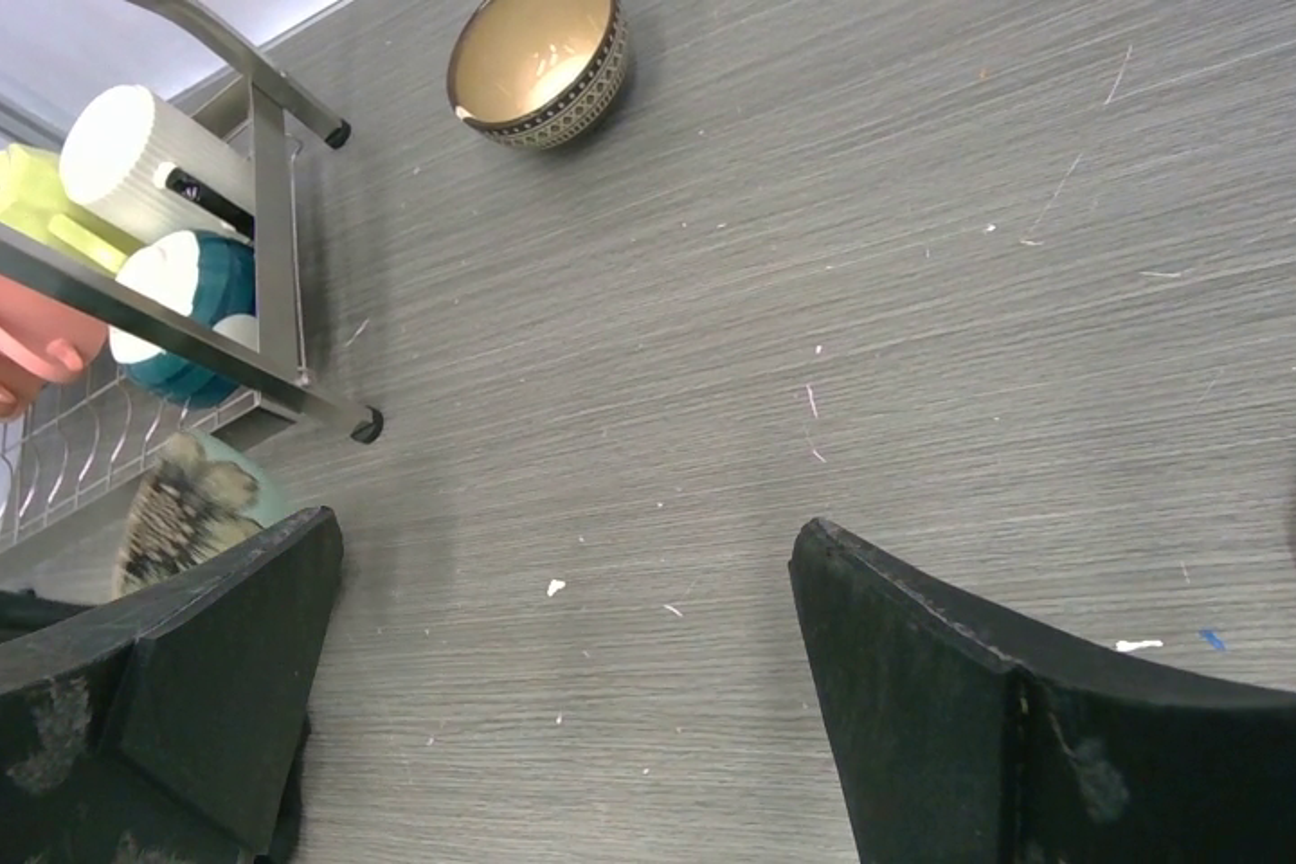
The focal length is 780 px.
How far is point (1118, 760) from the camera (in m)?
0.061
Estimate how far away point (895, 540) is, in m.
0.316
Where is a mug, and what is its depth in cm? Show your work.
Position in the image: (150, 170)
Edge pixels: (74, 124), (253, 227)
Span in pixels = sqrt((253 - 74)^2 + (227 - 124)^2) = 207 px
Physical span: about 13.0 cm
Depth = focal length * physical span / span in pixels = 780 * 13.0 / 207 = 49.0 cm
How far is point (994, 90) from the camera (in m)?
0.351
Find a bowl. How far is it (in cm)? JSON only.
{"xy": [540, 49], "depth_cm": 42.8}
